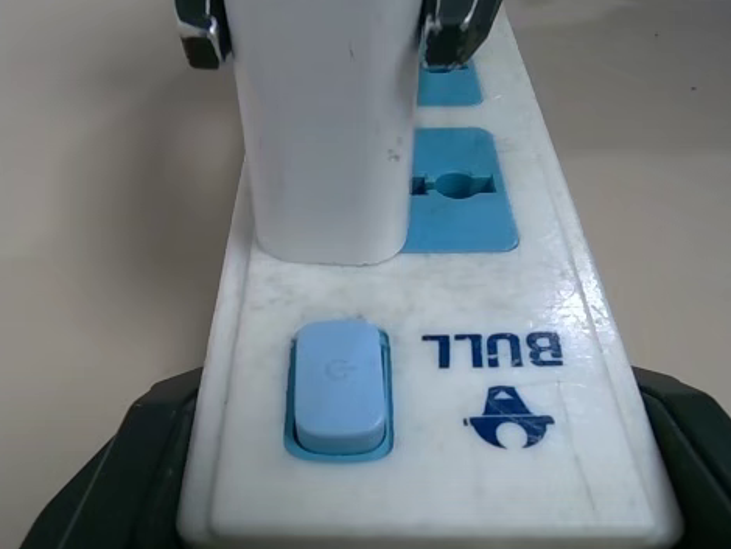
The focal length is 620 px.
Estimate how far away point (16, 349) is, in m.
0.120
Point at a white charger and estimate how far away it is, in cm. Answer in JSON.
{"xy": [319, 118], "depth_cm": 7.5}
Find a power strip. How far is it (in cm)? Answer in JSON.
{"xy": [468, 414], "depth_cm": 7.5}
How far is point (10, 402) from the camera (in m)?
0.113
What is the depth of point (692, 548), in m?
0.068
